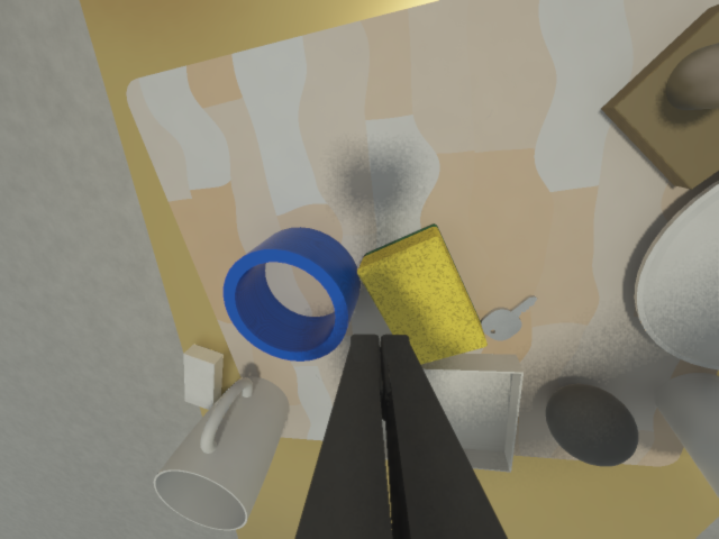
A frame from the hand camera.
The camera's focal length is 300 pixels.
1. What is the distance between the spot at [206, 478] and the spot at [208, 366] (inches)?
about 4.2 inches
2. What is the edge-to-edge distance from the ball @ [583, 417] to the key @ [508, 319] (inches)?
about 2.3 inches
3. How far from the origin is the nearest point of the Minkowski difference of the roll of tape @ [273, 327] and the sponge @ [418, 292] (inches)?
about 0.4 inches
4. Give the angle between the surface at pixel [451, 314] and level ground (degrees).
about 0 deg
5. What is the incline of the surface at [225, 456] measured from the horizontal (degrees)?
about 89 deg
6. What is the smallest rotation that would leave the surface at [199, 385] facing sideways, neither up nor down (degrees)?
about 90 deg
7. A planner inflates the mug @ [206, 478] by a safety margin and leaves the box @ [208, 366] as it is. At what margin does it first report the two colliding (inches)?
about 0.4 inches
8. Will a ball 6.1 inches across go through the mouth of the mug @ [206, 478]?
no
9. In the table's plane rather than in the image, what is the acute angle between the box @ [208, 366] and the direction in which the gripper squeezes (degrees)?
about 76 deg
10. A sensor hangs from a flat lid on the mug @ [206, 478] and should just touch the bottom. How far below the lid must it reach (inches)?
about 4.0 inches
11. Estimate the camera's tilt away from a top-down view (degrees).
about 28 deg
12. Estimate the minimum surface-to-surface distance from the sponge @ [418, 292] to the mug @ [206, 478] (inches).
about 5.9 inches
